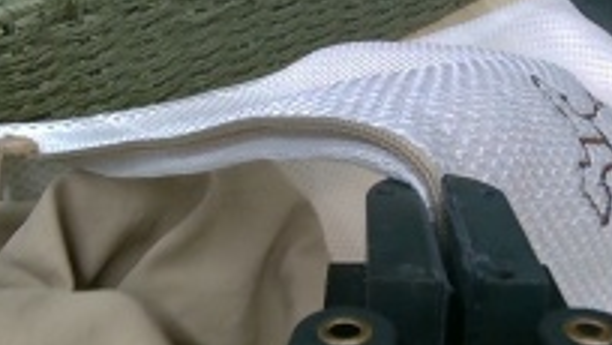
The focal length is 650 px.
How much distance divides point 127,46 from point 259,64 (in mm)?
83

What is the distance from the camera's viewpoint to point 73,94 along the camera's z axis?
0.297 meters

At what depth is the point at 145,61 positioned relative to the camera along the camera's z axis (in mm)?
309

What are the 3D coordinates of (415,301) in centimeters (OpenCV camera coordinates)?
(1.4, 1.6, 7.8)

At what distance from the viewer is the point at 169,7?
296 mm

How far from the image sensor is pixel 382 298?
0.258ft

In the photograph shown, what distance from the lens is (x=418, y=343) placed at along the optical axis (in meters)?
0.079

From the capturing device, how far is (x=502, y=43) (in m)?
0.415

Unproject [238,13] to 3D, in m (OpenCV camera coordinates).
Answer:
(-0.032, -0.077, 0.325)

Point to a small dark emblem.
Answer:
(607,151)

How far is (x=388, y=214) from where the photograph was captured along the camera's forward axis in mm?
97

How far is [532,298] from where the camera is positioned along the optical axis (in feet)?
0.246
